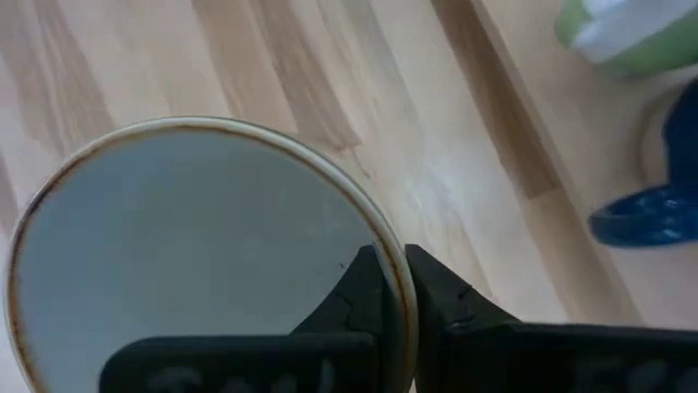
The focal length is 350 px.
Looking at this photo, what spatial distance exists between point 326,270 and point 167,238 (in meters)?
0.054

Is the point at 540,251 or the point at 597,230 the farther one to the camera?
the point at 540,251

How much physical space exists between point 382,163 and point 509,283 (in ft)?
0.418

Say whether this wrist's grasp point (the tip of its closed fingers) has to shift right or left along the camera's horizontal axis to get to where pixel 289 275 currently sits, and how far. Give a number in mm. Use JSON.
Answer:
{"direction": "left", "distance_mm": 30}

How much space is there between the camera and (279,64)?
0.278 m

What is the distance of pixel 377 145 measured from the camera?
0.268 metres

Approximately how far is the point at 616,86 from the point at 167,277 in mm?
270

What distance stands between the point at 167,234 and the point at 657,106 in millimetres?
280

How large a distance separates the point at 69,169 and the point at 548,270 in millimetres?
280

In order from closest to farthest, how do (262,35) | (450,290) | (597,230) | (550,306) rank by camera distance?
(450,290) → (597,230) → (550,306) → (262,35)

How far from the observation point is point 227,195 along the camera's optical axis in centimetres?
10.8

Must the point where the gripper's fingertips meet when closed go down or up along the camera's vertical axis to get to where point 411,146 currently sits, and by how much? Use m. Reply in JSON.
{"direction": "up", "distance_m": 0.057}

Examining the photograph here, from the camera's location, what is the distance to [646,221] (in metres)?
0.152

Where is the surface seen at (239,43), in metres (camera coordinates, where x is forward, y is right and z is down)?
(0.281, -0.088, -0.123)

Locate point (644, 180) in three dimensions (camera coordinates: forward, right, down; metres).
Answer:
(0.216, 0.181, -0.011)

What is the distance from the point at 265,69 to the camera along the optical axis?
0.278m

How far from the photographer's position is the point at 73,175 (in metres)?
0.110

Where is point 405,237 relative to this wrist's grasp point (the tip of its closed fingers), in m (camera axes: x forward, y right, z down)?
(0.152, 0.030, 0.011)

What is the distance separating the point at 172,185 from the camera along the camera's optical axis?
0.109 meters

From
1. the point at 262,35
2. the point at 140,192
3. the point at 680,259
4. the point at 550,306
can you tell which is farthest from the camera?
the point at 262,35

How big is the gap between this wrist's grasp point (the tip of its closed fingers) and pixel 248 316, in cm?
5.2

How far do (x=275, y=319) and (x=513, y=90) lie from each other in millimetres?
244

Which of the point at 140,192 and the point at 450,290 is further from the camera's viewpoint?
the point at 140,192

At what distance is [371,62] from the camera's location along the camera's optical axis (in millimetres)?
275

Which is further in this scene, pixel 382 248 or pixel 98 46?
pixel 98 46

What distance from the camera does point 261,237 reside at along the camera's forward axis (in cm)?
11.2

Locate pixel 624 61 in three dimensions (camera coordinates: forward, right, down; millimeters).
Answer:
(197, 154, -77)
